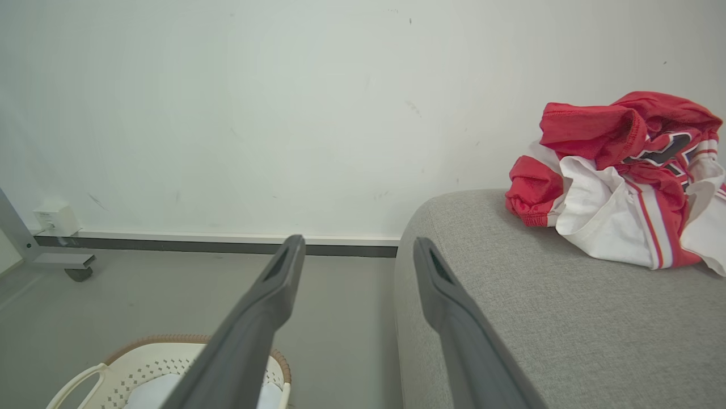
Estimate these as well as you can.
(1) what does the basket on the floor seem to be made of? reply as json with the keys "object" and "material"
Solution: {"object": "basket", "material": "plastic"}
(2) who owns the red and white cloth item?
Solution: can't tell from the photo
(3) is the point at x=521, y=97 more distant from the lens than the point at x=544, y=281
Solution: Yes.
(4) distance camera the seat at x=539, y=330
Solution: It's about 0.229 m away.
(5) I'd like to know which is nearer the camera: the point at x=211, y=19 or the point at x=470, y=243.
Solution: It's the point at x=470, y=243.
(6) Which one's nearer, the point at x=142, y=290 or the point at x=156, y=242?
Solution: The point at x=142, y=290 is closest.
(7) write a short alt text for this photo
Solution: a gripper's two grey fingers in front of a white wall, with crumpled red and white fabric on a grey padded surface and a basket on the floor.
